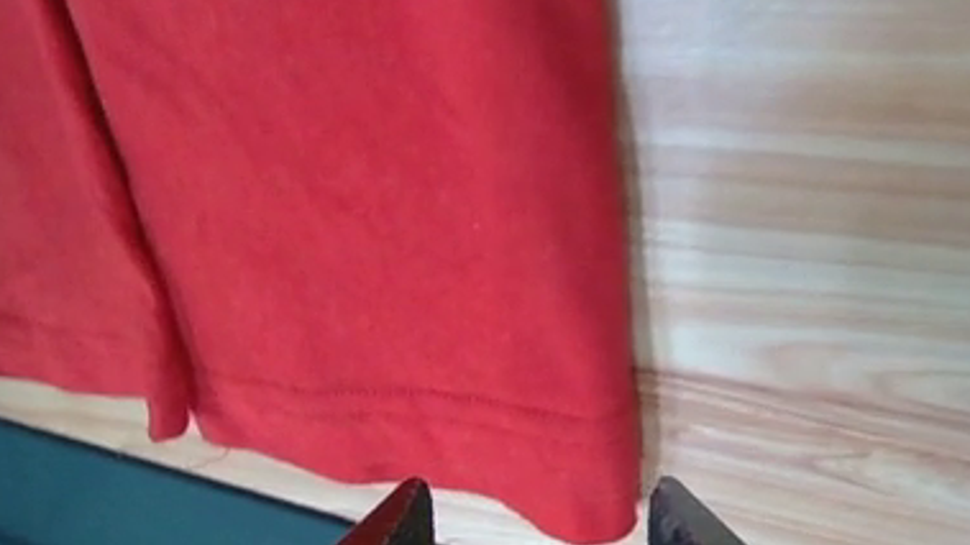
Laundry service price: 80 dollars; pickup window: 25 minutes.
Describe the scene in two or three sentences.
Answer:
A piece of red fabric with a stitched hem lies on a light, wood-grained surface. Two dark gripper tips show at the bottom edge, close to the fabric's corner. A dark teal area fills the lower left.
Still short of the red shirt located at (303, 85) after the jaws advance 0.2 m straight ahead? (Y/N)
Answer:
N
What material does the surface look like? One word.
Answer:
Wood
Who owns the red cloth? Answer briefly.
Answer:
Can't tell from the photo.
Gripper needs to go left or right to reach the red shirt located at (303, 85)?
Answer:
left
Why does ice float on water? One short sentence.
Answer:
Ice floats because it is less dense than liquid water.
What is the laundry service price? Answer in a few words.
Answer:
80 dollars
